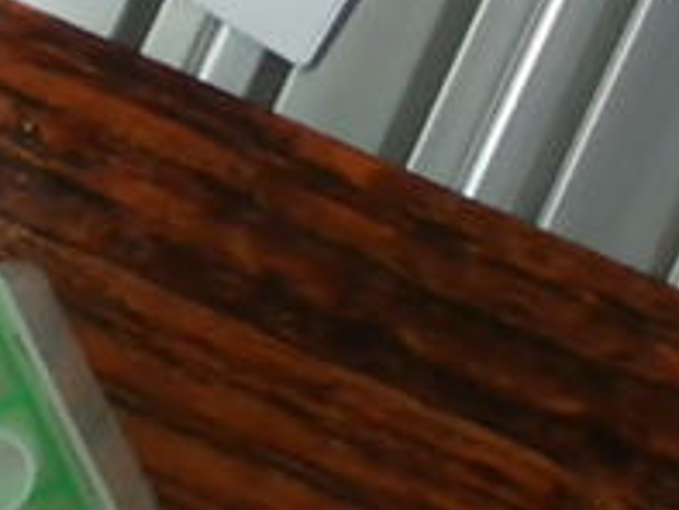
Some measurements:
[request] Where along the depth axis is the spot at pixel 470,453, counting from the camera (centimeters)? Reply in plain English.
[reply] The spot at pixel 470,453 sits 43.6 cm from the camera.
[request] distance from the spot at pixel 470,453 to the spot at pixel 242,84 (centimeters)? Reply in plain English.
[reply] The actual distance between the spot at pixel 470,453 and the spot at pixel 242,84 is close to 11.9 cm.
[request] depth of the spot at pixel 267,473
In centimeters, please. Reply in plain English.
[reply] The estimated depth of the spot at pixel 267,473 from the camera is 43.0 cm.
[request] Estimate depth: the spot at pixel 29,287. In centimeters, please. Reply in plain English.
[reply] The scene depth at the spot at pixel 29,287 is 39.0 cm.
[request] distance between the spot at pixel 253,5 and the spot at pixel 453,508 (centimeters)? Reply in plain English.
[reply] The distance separating the spot at pixel 253,5 and the spot at pixel 453,508 is roughly 14.8 cm.
[request] The spot at pixel 29,287 and the spot at pixel 253,360: distance (centimeters)? Reply in plain English.
[reply] The spot at pixel 29,287 and the spot at pixel 253,360 sit about 7.0 cm from each other.
